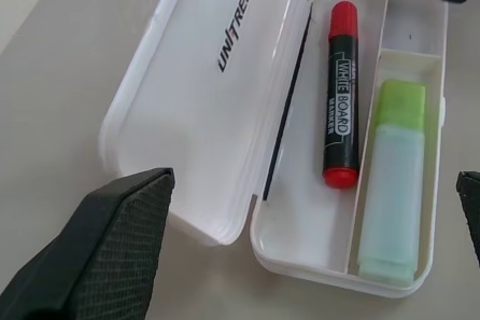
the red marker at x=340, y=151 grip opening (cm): 1.5
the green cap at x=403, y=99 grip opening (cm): 2.4
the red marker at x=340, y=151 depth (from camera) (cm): 21.1
